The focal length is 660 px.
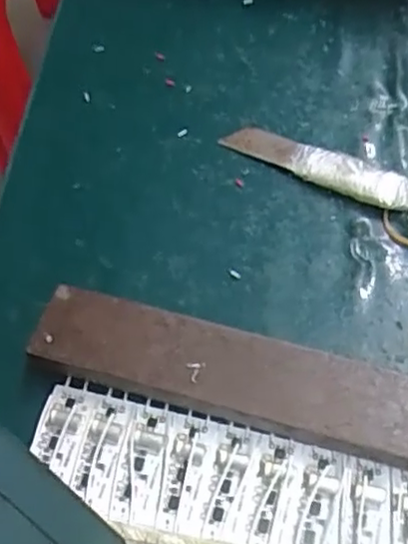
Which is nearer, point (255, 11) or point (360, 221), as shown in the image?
point (360, 221)

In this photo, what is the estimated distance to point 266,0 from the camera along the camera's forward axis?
15.35 inches

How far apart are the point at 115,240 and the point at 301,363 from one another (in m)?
0.111

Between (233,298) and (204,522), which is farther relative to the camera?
(233,298)

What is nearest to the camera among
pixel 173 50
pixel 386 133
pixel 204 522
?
pixel 204 522

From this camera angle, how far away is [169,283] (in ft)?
0.989

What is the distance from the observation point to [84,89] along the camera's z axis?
0.374 m

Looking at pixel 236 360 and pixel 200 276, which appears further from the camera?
pixel 200 276

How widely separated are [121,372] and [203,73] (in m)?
0.179

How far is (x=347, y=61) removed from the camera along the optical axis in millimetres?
360

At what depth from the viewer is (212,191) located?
0.328 metres

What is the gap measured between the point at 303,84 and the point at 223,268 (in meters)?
0.117

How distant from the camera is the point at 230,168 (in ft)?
1.095

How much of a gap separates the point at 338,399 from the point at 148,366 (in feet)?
0.252

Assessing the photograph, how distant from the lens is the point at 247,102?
0.350 metres

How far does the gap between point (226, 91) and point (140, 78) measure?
0.050 meters

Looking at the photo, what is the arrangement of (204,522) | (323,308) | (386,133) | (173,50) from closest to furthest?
1. (204,522)
2. (323,308)
3. (386,133)
4. (173,50)

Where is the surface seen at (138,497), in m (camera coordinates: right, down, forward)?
(-0.026, 0.089, 0.254)

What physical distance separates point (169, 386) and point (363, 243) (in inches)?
4.56

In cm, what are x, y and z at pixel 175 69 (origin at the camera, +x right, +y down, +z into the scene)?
(-1.5, -11.0, 36.7)

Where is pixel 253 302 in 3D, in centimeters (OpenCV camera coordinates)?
(2.3, 1.4, 29.7)

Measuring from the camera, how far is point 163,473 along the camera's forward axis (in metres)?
0.258

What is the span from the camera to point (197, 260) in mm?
307
